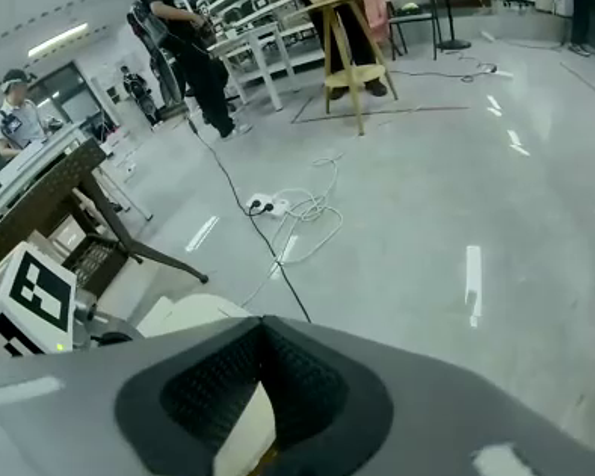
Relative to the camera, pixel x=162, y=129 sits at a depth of 359.1 cm.
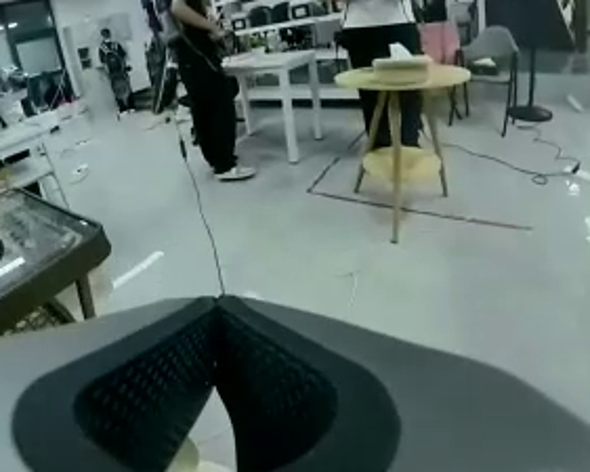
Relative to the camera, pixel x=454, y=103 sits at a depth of 248.0 cm.
